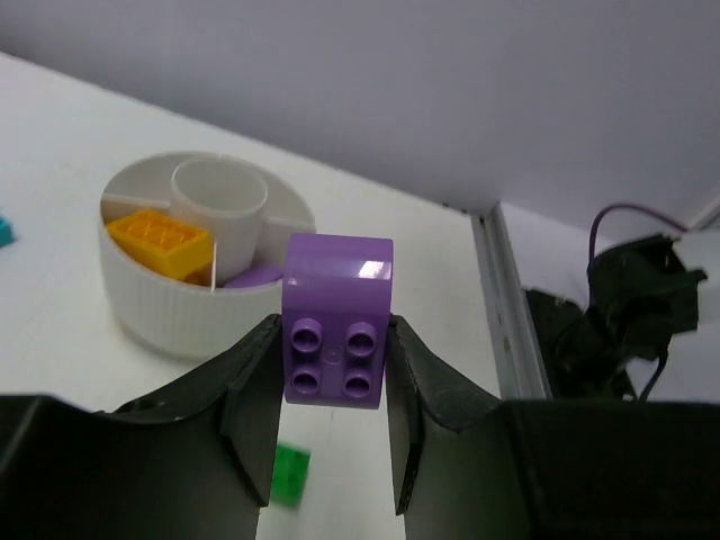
Input: If the white bowl at (188, 321) were pushed a little toward the left edge of the frame, would it get farther from the centre?
(1) no
(2) yes
Output: 2
Input: Looking at a see-through print of this image from behind, is the purple lego at (339, 276) to the left or right of the orange lego at (173, 248)?
(1) left
(2) right
Output: 1
Input: If someone who confuses left with right were asked to point at the object on the left here, which would they point at, the green lego at (290, 460) or the orange lego at (173, 248)?
(1) the orange lego
(2) the green lego
Output: 2
Input: Splitting the photo down the middle, which half would be safe to throw away if the part of the white bowl at (188, 321) is needed, left or right?
(1) left
(2) right
Output: 2
